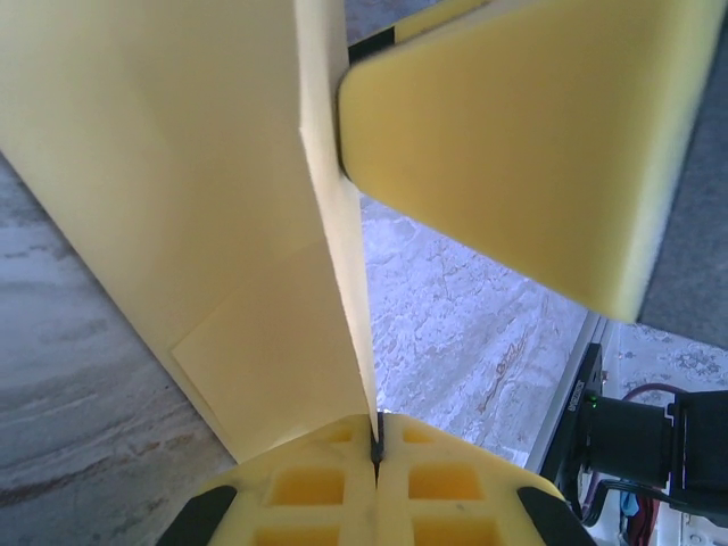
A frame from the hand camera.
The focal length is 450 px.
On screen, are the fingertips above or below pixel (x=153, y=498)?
In the photo, the fingertips are above pixel (x=153, y=498).

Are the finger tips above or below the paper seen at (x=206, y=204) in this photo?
The finger tips appear below the paper seen at (x=206, y=204) in the photo.

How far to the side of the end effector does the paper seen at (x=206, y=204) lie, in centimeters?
It's 2.7 cm to the left.

